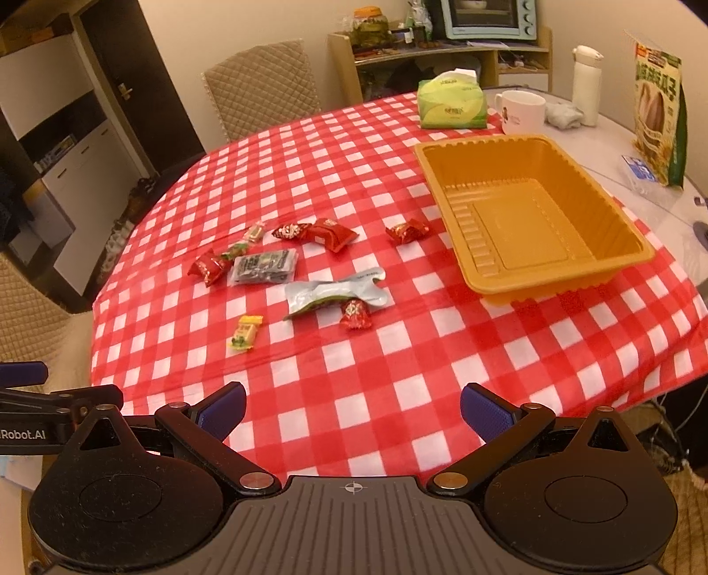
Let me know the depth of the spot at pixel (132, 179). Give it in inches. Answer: I'd say 98.5 in.
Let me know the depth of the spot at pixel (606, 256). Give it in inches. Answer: I'd say 11.6 in.
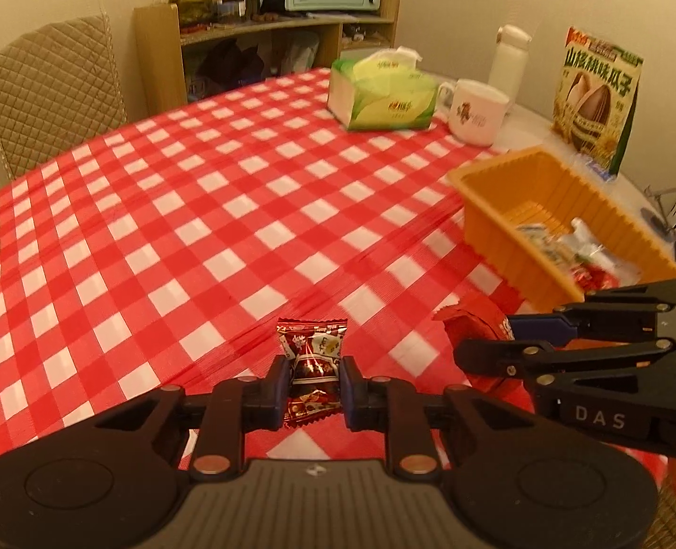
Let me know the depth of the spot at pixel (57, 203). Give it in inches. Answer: I'd say 12.8 in.
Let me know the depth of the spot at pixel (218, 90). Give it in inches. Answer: I'd say 43.6 in.
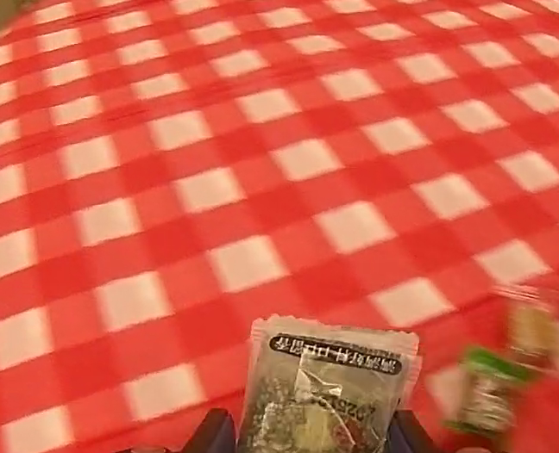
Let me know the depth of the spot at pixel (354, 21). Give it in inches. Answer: I'd say 18.2 in.
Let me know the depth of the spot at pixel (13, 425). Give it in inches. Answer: I'd say 9.4 in.
